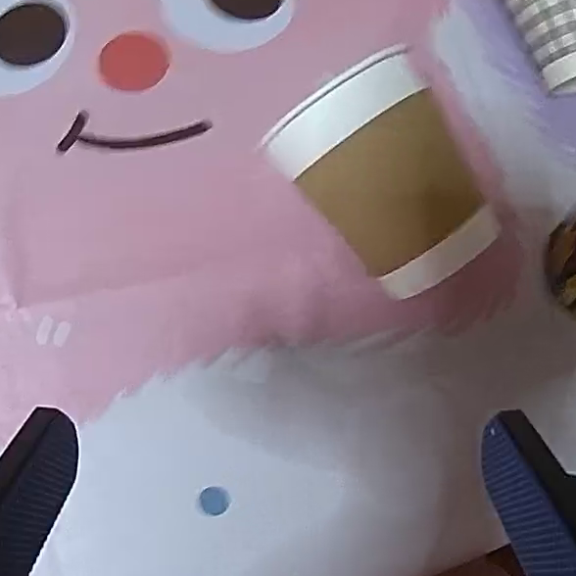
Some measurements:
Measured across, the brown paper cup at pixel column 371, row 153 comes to 61 mm.
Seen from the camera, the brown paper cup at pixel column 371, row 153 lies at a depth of 224 mm.
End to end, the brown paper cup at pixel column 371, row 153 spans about 87 mm.
